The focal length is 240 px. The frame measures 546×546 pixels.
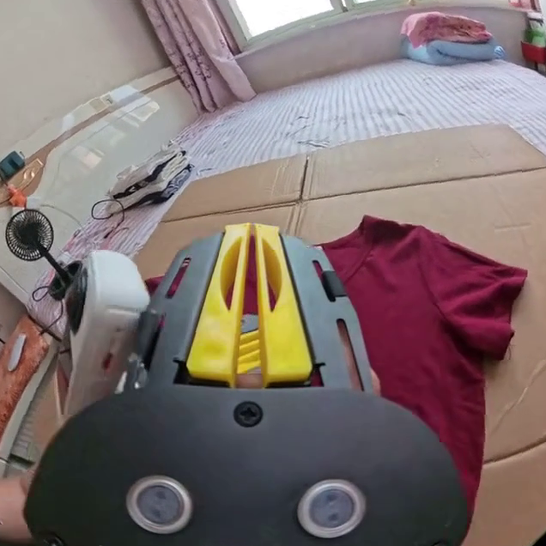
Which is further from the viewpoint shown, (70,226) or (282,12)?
(282,12)

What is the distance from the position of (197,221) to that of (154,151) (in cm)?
122.4

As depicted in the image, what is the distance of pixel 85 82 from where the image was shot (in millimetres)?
954

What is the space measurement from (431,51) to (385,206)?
155.7 cm

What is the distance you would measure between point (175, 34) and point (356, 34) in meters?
1.588

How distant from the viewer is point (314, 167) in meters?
0.685

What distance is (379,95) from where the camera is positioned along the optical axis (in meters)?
0.954

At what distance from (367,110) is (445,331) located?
102.2 centimetres

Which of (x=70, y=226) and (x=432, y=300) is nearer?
(x=432, y=300)

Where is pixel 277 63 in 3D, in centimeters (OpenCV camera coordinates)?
(9.4, -179.5, 160.3)

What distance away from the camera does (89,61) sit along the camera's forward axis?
3.036 ft

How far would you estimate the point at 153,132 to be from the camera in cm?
147.4

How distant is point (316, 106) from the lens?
44.35 inches

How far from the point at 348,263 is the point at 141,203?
3.263ft

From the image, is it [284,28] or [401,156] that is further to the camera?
[284,28]

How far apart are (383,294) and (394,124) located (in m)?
0.750

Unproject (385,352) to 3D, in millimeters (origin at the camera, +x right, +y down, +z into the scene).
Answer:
(154, 112, 313)

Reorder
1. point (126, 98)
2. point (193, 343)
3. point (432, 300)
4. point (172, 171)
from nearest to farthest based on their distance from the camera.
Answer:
1. point (193, 343)
2. point (432, 300)
3. point (172, 171)
4. point (126, 98)

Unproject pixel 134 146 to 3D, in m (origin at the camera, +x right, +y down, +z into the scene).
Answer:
(-0.957, -0.850, 1.338)

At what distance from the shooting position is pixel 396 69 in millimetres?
1160

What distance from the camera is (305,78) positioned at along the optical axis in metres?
1.680

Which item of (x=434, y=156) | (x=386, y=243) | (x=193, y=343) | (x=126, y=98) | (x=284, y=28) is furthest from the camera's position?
(x=284, y=28)

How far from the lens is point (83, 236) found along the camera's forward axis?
982mm
